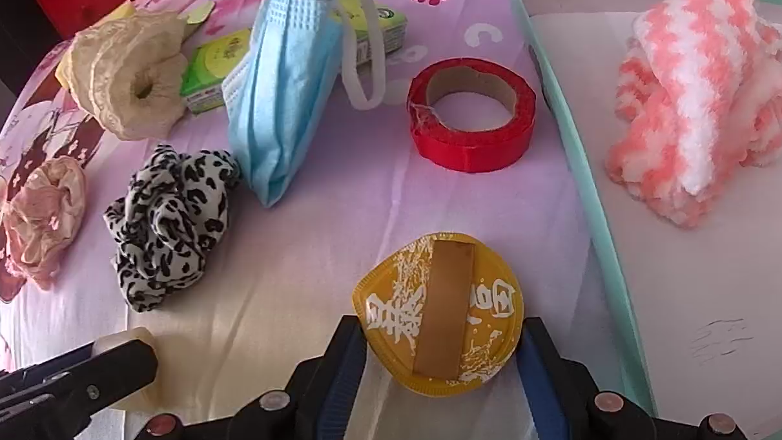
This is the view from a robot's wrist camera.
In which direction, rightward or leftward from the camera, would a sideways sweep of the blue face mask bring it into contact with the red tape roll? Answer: Rightward
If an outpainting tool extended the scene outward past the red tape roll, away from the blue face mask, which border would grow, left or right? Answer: Right
